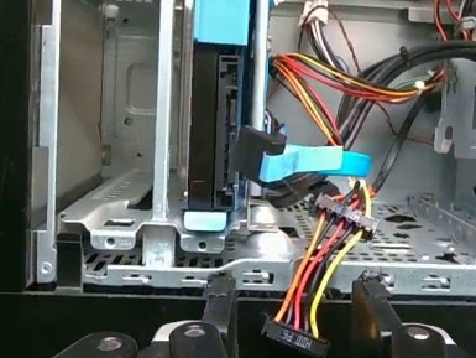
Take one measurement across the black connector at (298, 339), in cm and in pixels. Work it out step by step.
True size: about 2.4 cm
Edge pixels: (263, 326), (326, 351)
Size in the image = sqrt((326 - 263)^2 + (351 - 326)^2) = 68 px
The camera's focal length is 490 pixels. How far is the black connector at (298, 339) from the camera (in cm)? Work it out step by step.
Distance from the camera = focal length * true size / size in the image = 490 * 2.4 / 68 = 17.3 cm
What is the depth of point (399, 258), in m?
0.228
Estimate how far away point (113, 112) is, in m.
0.342
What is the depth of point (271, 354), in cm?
18.1
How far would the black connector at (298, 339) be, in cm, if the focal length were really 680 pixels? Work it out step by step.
Distance from the camera = focal length * true size / size in the image = 680 * 2.4 / 68 = 24.0 cm
